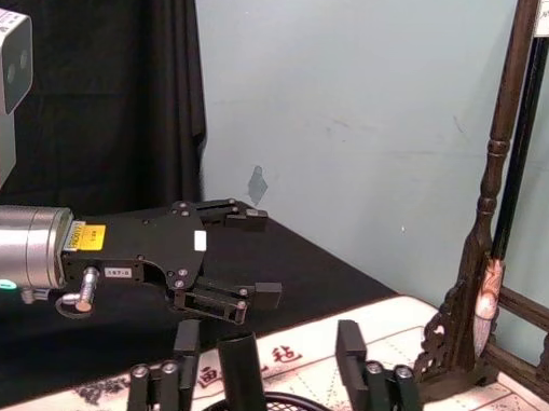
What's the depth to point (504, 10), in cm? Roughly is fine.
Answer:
Somewhere near 39 cm.
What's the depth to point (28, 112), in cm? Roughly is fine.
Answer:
Somewhere near 78 cm.
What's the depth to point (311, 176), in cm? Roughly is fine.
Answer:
Somewhere near 66 cm.
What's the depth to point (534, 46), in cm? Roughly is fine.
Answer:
Somewhere near 25 cm.
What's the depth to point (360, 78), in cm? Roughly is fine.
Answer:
Somewhere near 54 cm.
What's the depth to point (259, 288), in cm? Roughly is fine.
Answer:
Somewhere near 29 cm.
